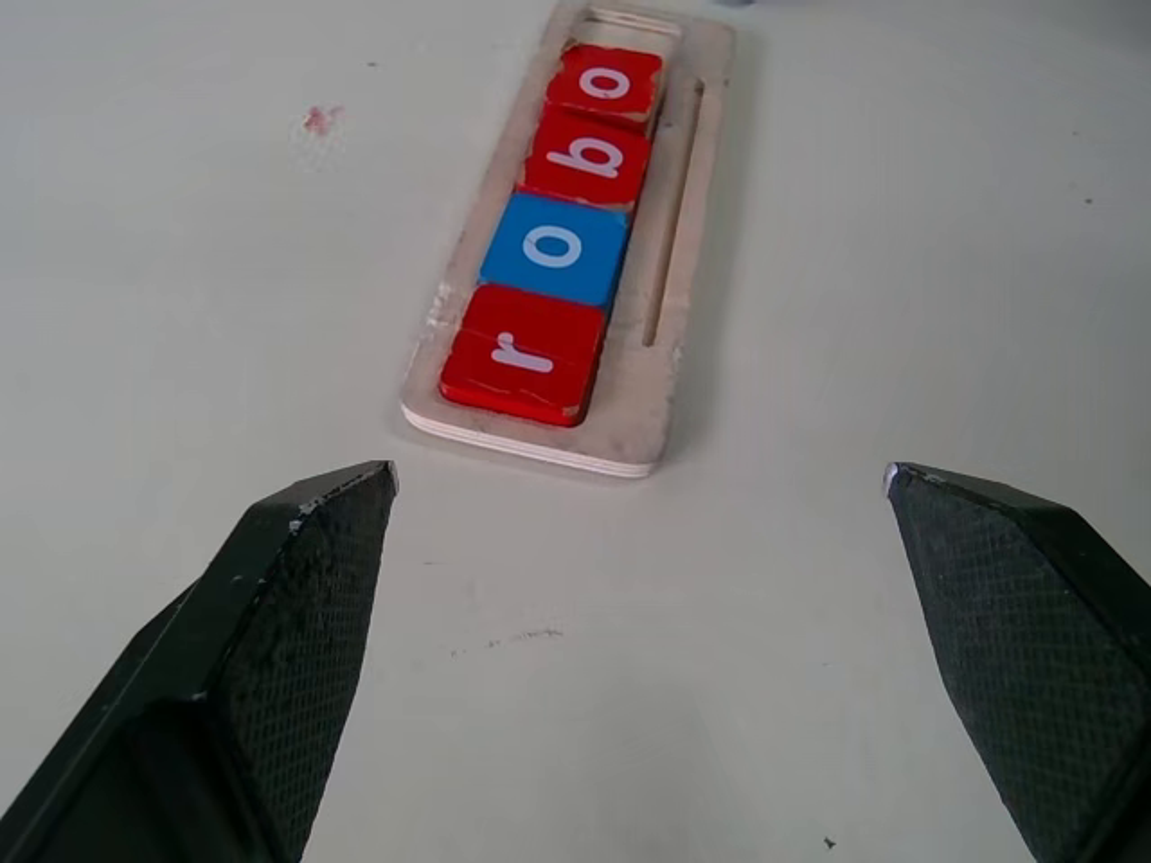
Would a 0.047 m gap between the fingers be too small for the blue block @ (558,250)? (yes/no)
=> no
In the camera's frame, what displacement brings the red tile @ (585,160) to where the blue block @ (558,250) is? Give left/right, up/down and forward/back. Give it in m.
=> left 0.007 m, down 0.028 m, back 0.016 m
The red block @ (608,85) needs to end up where the blue block @ (558,250) is; how far left/right, up/down and forward/back should it go by the camera's axes? Give it in m.
=> left 0.013 m, down 0.055 m, back 0.030 m
